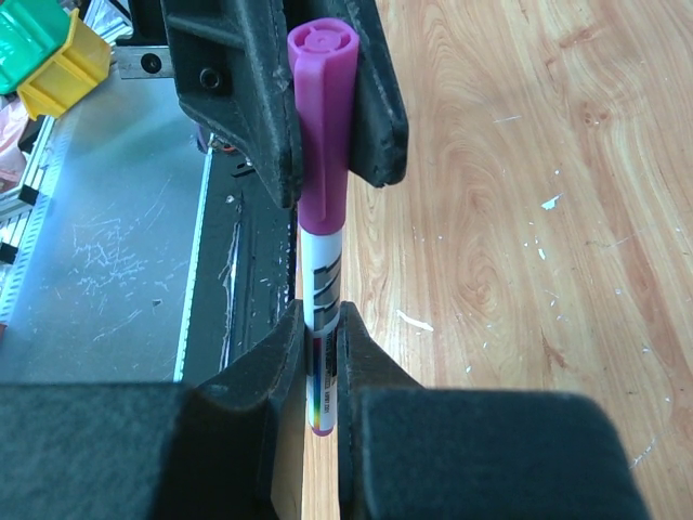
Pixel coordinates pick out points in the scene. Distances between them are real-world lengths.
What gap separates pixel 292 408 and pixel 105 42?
0.954 metres

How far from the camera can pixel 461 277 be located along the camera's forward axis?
0.328 meters

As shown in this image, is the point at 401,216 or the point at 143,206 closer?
the point at 401,216

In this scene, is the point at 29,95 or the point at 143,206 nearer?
the point at 143,206

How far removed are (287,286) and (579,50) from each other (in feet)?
1.096

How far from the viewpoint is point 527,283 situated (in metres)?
0.305

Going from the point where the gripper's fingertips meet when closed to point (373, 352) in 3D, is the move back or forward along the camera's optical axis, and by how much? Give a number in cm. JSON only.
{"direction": "back", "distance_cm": 5.2}

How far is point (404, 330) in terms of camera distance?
33.1 cm

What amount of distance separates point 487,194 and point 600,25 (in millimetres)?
184

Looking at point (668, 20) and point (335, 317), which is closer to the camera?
point (335, 317)

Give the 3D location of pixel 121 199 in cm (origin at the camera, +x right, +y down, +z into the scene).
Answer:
(-31.0, -8.0, 58.5)

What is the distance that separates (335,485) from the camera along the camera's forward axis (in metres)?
0.067

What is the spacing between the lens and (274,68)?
0.079m

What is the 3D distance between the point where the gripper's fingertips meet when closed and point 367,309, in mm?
207

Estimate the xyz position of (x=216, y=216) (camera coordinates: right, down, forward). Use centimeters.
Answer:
(-14.5, -4.7, 48.0)

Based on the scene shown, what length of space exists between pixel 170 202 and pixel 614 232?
477mm

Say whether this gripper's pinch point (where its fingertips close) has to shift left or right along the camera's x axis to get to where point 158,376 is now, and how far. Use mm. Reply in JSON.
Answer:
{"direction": "left", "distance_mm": 180}

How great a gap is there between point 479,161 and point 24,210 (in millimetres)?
742

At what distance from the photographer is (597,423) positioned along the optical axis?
3.3 centimetres

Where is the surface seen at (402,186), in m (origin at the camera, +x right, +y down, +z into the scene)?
(0.054, -0.065, 0.388)

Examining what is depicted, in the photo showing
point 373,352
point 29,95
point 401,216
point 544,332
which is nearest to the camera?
point 373,352

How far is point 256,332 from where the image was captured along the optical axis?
0.393m

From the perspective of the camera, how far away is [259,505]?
0.202 ft

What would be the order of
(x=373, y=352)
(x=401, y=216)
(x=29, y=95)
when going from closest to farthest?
(x=373, y=352) < (x=401, y=216) < (x=29, y=95)

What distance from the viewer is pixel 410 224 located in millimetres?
367

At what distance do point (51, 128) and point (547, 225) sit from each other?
0.898 m

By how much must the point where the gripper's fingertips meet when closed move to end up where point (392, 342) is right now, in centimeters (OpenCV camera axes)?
(4.5, 4.8, 18.3)
